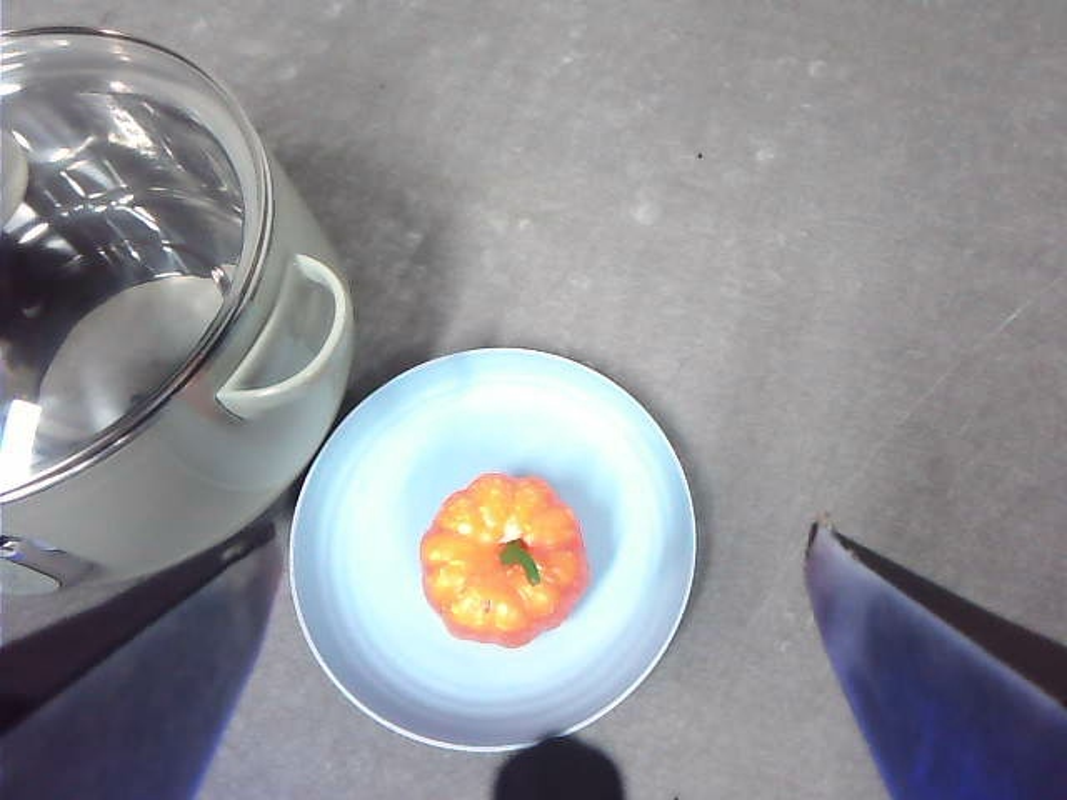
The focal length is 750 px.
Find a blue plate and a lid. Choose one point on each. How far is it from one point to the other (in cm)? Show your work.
Blue plate: at (520, 412), depth ≈ 41.5 cm
Lid: at (135, 165), depth ≈ 39.5 cm
Offset in the image plane ≈ 23.9 cm
Depth offset = 41.5 − 39.5 = 2.0 cm
Straight-line distance = √(offset in the image plane² + depth offset²) = √(23.9² + 2.0²) = 24.0 cm
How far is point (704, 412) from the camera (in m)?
0.414
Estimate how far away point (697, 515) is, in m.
0.392
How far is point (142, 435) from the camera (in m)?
0.283
